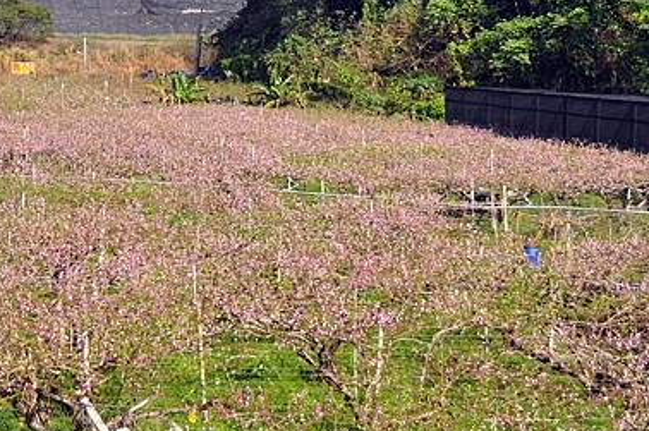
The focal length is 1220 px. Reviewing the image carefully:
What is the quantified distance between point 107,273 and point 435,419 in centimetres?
359

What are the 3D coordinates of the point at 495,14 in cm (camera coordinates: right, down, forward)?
(494, -581, 3556)

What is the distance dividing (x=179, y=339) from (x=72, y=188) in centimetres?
842

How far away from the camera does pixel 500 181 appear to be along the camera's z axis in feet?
59.3

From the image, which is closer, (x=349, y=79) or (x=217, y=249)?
(x=217, y=249)

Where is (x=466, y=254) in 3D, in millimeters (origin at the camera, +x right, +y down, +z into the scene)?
(1288, 359, 11189)

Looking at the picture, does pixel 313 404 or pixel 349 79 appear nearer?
pixel 313 404

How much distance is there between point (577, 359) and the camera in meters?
8.98

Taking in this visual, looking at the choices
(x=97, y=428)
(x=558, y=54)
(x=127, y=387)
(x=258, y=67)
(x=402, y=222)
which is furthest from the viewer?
(x=258, y=67)

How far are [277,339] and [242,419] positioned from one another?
1.47 meters

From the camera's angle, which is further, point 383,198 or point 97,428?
point 383,198

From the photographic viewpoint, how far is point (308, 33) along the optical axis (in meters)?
40.6

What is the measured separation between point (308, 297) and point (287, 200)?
6255mm

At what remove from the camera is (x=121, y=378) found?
821cm

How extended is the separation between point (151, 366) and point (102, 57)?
41.8 metres

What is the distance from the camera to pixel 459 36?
120ft

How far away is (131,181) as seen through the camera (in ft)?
54.8

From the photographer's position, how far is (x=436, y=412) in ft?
24.6

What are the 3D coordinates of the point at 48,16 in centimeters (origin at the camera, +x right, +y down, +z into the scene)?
(-1204, -870, 5308)

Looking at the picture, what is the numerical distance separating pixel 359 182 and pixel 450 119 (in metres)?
15.4

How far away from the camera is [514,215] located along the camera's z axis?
15472 millimetres

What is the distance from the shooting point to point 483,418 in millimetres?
7701

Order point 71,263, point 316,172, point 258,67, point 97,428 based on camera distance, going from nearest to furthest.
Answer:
point 97,428
point 71,263
point 316,172
point 258,67
